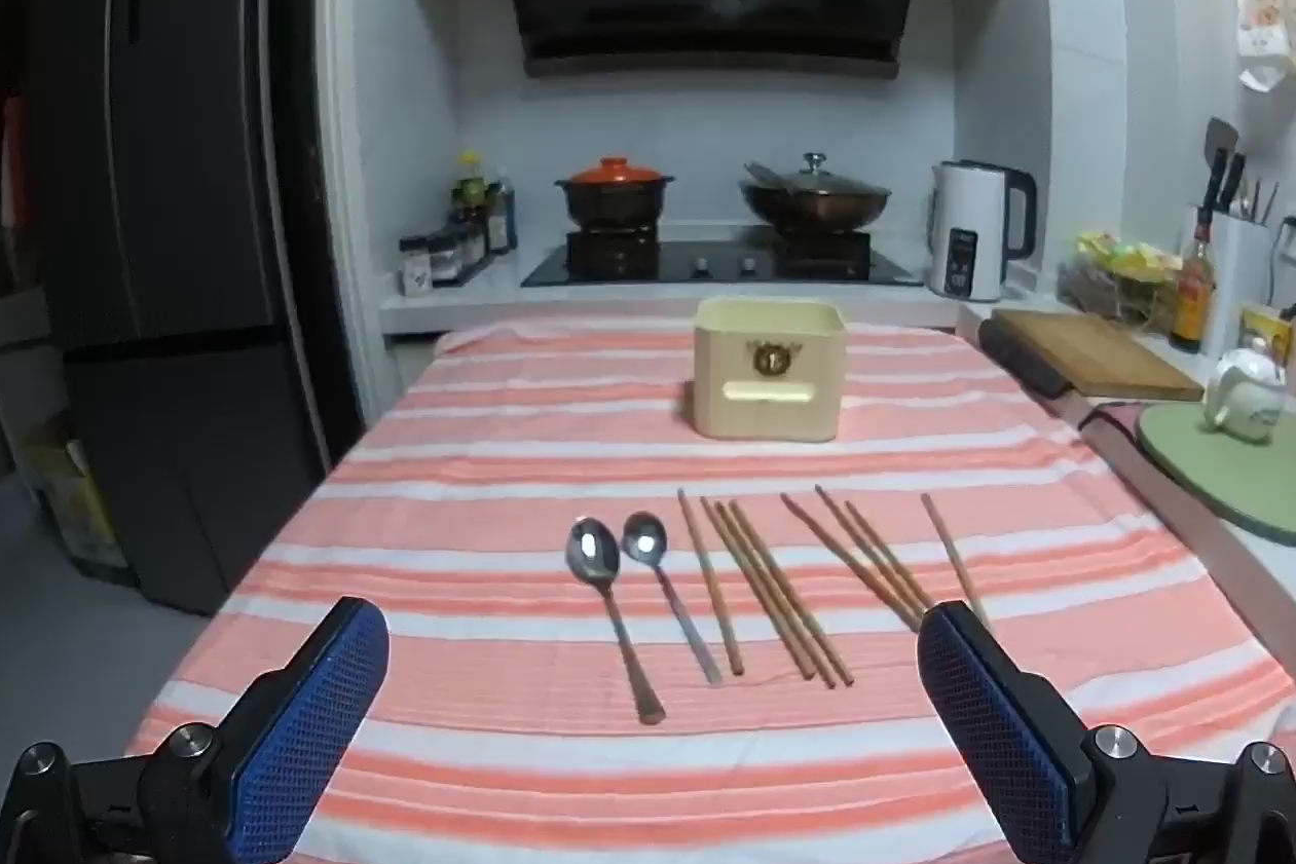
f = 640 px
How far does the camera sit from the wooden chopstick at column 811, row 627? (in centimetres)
Approx. 42.0 centimeters.
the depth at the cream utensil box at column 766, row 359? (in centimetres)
Approx. 64.5 centimeters.
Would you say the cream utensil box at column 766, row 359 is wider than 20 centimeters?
No.
